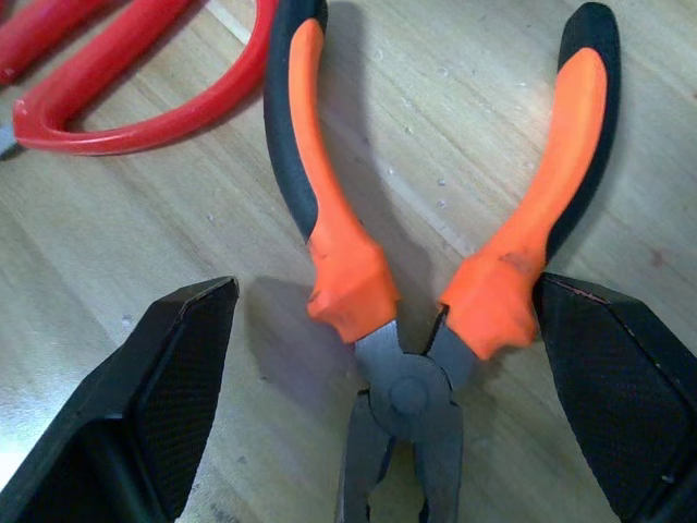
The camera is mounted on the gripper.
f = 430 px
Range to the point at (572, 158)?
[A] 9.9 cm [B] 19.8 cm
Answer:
[A]
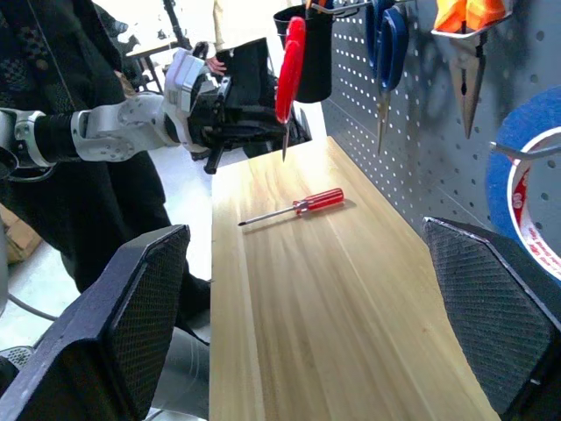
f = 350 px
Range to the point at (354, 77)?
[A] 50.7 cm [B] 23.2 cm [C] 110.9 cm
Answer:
[A]
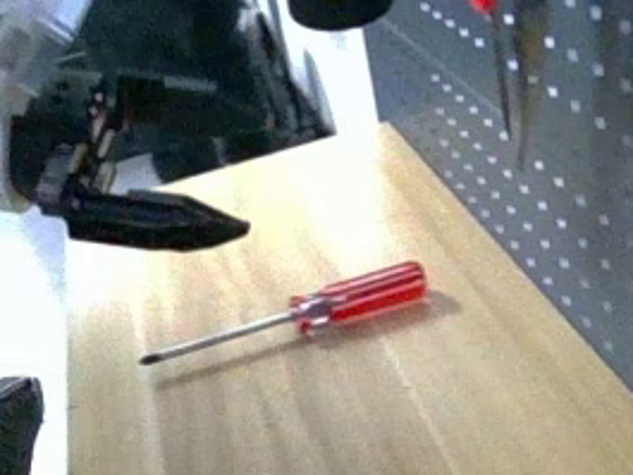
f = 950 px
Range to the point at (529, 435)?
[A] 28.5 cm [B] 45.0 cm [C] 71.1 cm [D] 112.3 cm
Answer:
[B]
